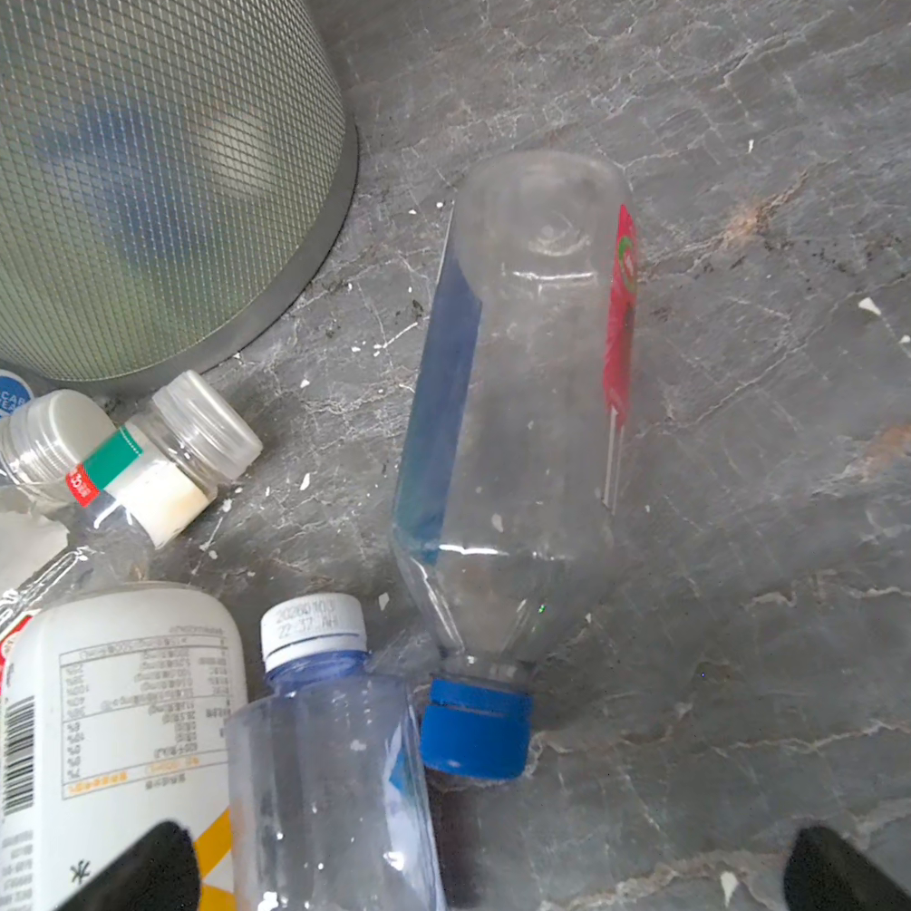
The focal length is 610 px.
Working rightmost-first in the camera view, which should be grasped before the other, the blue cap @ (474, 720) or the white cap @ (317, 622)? the blue cap
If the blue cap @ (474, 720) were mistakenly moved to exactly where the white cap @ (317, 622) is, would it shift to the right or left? left
